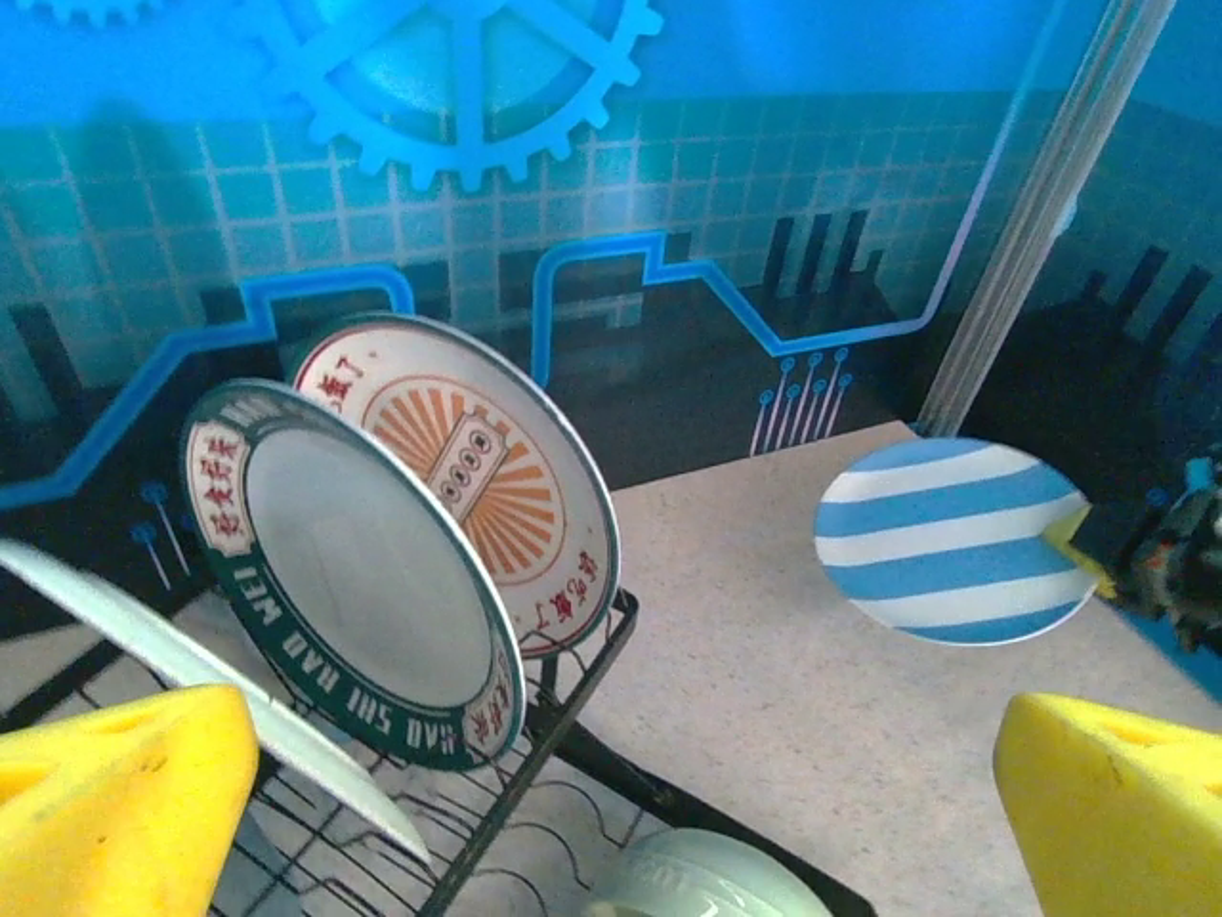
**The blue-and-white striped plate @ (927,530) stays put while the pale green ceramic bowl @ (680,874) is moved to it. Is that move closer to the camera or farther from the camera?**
farther

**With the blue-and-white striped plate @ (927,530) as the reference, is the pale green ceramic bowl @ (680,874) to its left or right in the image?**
left

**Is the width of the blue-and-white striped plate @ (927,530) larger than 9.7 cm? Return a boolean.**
true

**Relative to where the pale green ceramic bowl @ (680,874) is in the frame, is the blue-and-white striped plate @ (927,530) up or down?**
up

